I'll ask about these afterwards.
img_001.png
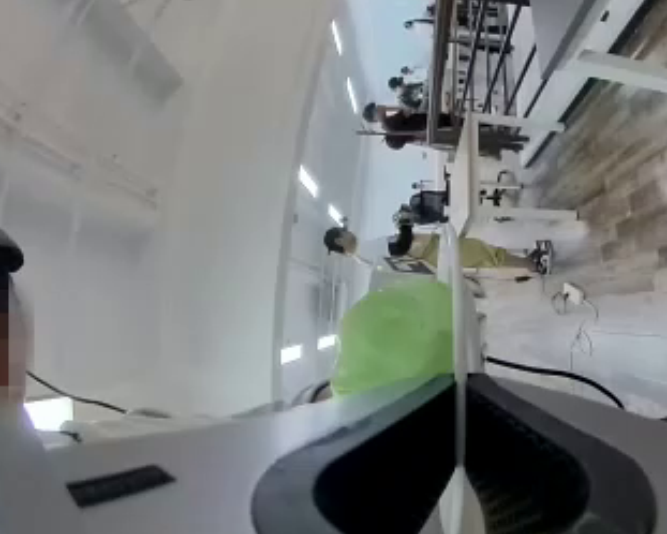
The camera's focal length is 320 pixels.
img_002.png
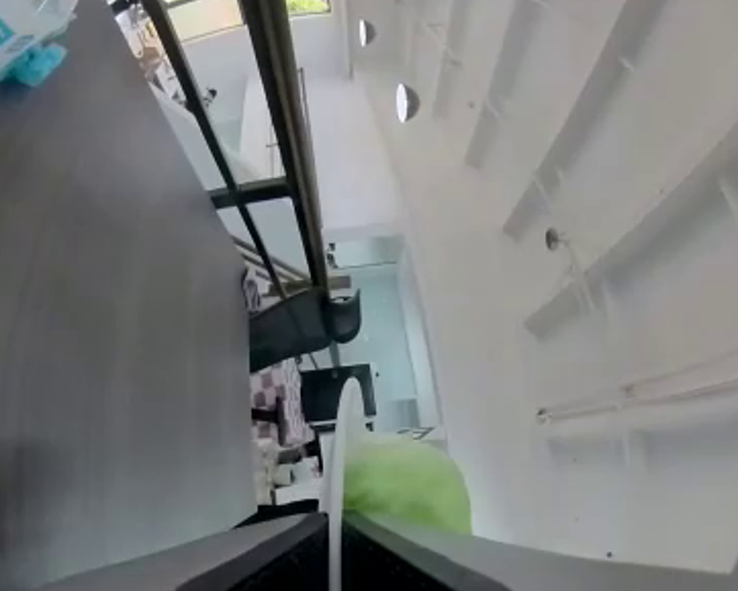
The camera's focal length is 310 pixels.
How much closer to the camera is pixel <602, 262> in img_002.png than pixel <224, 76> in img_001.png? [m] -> 0.57 m
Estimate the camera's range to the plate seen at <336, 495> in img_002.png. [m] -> 0.09 m
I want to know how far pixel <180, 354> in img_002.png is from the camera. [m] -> 0.47 m
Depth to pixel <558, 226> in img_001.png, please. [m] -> 1.77 m
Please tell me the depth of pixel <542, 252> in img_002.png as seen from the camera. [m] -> 3.07 m
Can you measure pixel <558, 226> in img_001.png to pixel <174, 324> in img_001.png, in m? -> 2.98 m
